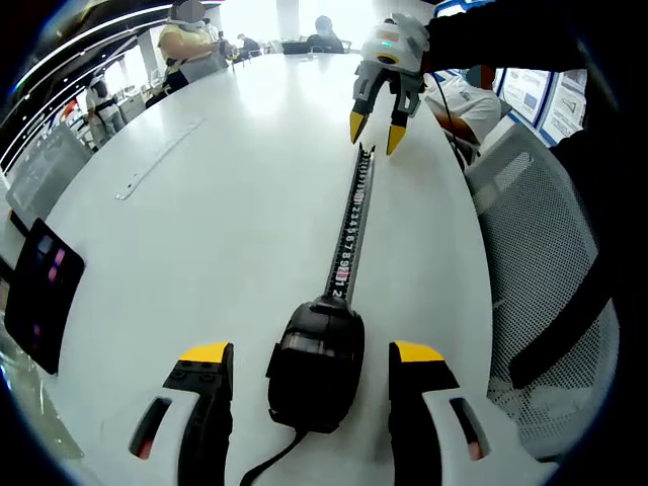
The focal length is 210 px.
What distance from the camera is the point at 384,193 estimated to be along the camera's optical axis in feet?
0.893

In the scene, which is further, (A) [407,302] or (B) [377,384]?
(A) [407,302]

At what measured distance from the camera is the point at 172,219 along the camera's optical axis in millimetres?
248

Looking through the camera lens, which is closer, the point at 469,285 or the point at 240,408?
the point at 240,408

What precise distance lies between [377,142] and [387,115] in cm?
15.4

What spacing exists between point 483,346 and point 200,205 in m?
0.395

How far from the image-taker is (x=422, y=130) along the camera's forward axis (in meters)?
0.388

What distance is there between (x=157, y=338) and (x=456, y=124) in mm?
1237

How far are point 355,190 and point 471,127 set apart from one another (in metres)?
0.944

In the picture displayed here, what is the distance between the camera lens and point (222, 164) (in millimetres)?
310

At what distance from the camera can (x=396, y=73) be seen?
0.211 m

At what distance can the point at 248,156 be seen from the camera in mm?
319

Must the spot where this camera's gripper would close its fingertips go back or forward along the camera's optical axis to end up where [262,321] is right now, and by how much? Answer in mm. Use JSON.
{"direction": "forward", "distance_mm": 69}

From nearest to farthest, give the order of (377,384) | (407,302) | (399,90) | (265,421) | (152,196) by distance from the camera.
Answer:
1. (265,421)
2. (377,384)
3. (407,302)
4. (399,90)
5. (152,196)

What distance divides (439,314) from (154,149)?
0.637 meters

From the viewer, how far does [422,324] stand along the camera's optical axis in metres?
0.184

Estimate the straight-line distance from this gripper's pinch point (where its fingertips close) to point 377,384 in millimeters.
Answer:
89

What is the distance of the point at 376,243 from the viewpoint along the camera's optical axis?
231 millimetres

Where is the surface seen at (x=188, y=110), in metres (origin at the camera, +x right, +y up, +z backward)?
(-0.418, 0.440, -0.494)

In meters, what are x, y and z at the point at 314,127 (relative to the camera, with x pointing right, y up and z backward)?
(-0.008, 0.235, -0.374)

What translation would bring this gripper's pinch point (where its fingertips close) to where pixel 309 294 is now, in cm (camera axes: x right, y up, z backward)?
(-1.2, 1.4, -8.5)

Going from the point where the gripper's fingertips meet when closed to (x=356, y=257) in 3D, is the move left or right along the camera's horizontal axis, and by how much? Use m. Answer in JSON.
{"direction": "right", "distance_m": 0.036}

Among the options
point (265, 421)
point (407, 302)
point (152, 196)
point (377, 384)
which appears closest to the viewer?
point (265, 421)

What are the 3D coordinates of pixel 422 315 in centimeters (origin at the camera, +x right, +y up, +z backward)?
(10.4, -6.8, -18.9)

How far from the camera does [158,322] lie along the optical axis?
17.3cm

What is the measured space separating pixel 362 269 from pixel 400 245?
0.182 feet

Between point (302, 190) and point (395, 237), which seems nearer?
point (395, 237)
